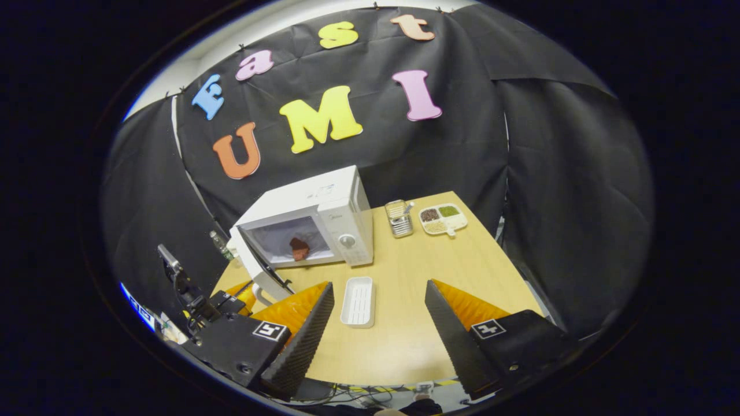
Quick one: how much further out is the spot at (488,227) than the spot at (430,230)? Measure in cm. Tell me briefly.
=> That's about 43.8 centimeters.
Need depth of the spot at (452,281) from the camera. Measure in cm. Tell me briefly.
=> Estimated at 42.1 centimeters.
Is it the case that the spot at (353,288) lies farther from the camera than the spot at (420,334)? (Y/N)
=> Y.
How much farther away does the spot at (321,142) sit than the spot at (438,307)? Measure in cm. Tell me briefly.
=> 69.5 centimeters.
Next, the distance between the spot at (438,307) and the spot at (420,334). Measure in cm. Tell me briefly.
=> Around 32.3 centimeters.
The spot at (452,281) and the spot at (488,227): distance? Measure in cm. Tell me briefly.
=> Straight line: 83.7 centimeters.
